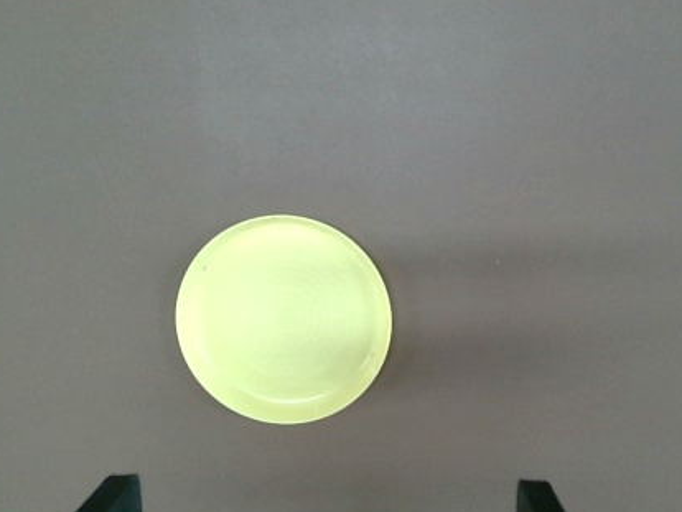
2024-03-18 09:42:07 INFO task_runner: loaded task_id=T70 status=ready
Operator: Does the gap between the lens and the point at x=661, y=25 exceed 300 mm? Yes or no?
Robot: yes
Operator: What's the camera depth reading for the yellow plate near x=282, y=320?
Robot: 565 mm
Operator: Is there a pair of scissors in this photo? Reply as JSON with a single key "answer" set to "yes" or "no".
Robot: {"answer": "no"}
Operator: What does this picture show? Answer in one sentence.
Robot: A round, pale yellow-green plate or lid lies on a plain grey surface, with the dark tips of a gripper showing at the bottom edge.
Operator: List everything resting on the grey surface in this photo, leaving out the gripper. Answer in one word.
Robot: Disc
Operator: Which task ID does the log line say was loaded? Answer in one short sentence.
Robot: The loaded task ID was T70.
